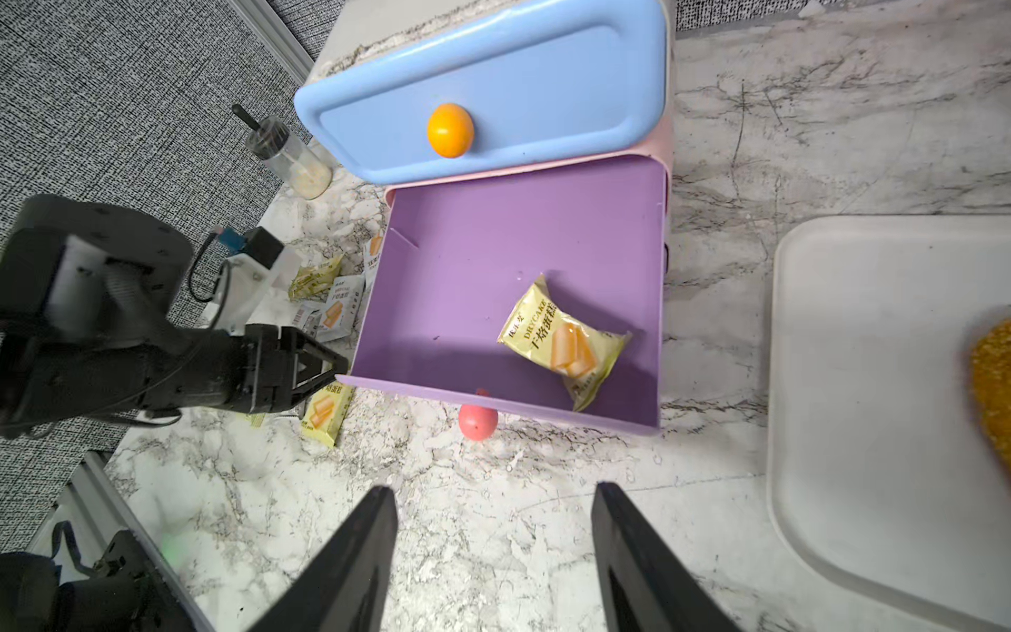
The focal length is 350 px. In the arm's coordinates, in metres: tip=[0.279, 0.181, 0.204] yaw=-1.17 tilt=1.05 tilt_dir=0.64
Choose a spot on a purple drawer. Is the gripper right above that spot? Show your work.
Purple drawer: pixel (492, 257)
Going straight down, the gripper lands at: (602, 524)
Error right in the image ≈ -0.042 m
Error up in the image ≈ 0.162 m
Image right, in the arm's axes = (cos(yaw), sin(yaw)) = (cos(-1.17), sin(-1.17)) = (0.390, -0.921)
Image up, in the arm's axes = (-sin(yaw), cos(yaw)) = (0.921, 0.390)
Move = error right × image right + error up × image up = -0.042 × (0.390, -0.921) + 0.162 × (0.921, 0.390) = (0.133, 0.102) m
Target = tip + move = (0.279, 0.181) + (0.133, 0.102) = (0.412, 0.283) m
Length of the move = √(0.133² + 0.102²) = 0.168 m
Lined up (within 0.02 m)? 0.168 ≥ 0.02, so no
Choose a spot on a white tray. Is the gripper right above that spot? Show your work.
White tray: pixel (875, 384)
Going straight down, the gripper lands at: (602, 524)
Error right in the image ≈ 0.177 m
Error up in the image ≈ 0.068 m
Image right, in the arm's axes = (cos(yaw), sin(yaw)) = (cos(-1.17), sin(-1.17)) = (0.390, -0.921)
Image up, in the arm's axes = (-sin(yaw), cos(yaw)) = (0.921, 0.390)
Move = error right × image right + error up × image up = 0.177 × (0.390, -0.921) + 0.068 × (0.921, 0.390) = (0.132, -0.136) m
Target = tip + move = (0.279, 0.181) + (0.132, -0.136) = (0.411, 0.045) m
Length of the move = √(0.132² + (-0.136)²) = 0.190 m
Lined up (within 0.02 m)? 0.190 ≥ 0.02, so no
